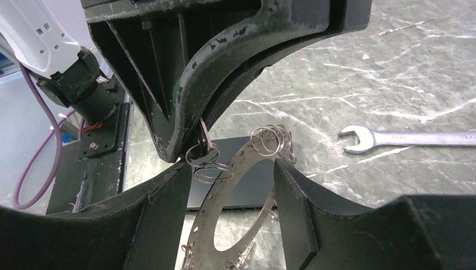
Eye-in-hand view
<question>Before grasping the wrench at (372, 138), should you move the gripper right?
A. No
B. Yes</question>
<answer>B</answer>
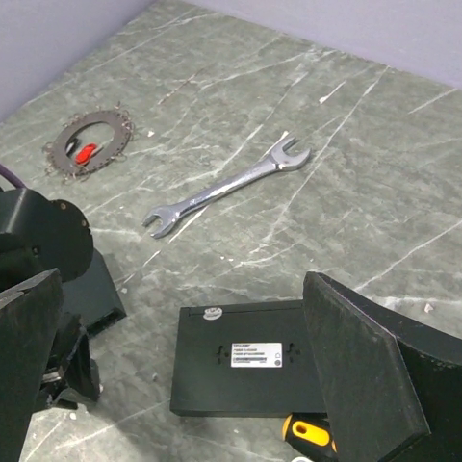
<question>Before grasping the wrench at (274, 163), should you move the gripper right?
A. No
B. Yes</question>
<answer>B</answer>
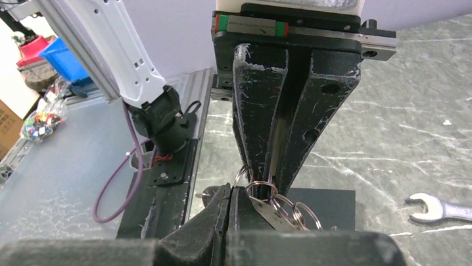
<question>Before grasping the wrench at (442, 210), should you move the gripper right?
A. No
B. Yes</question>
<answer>B</answer>
